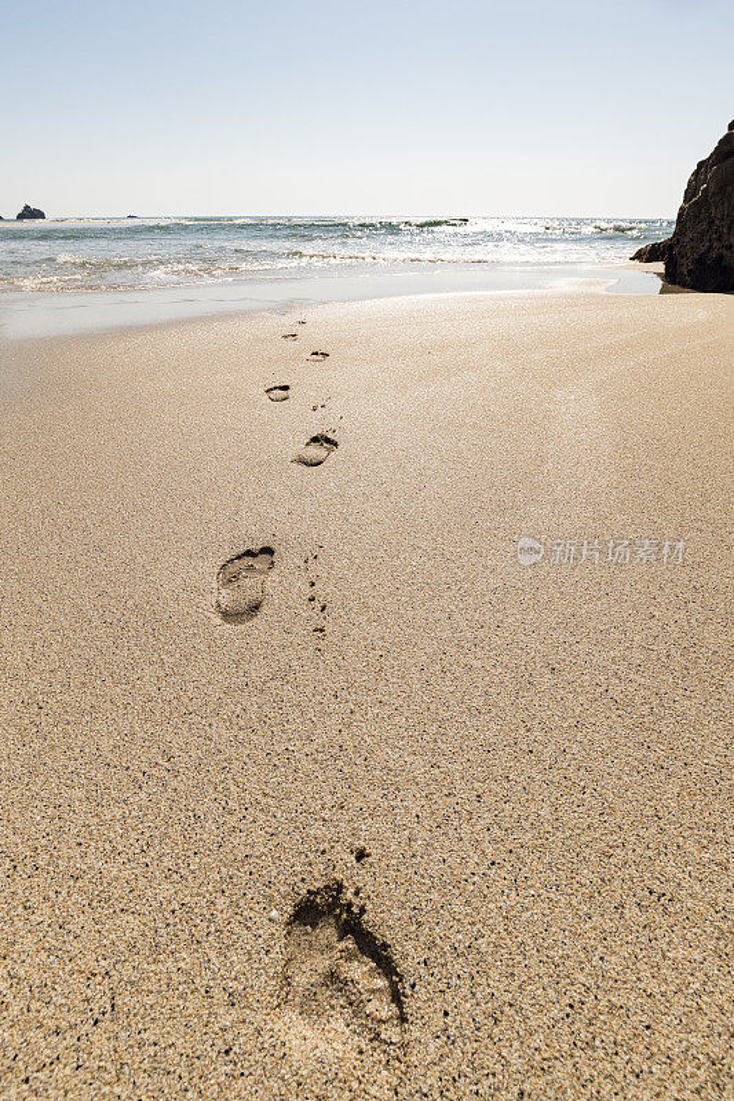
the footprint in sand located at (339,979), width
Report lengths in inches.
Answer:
4.1 inches
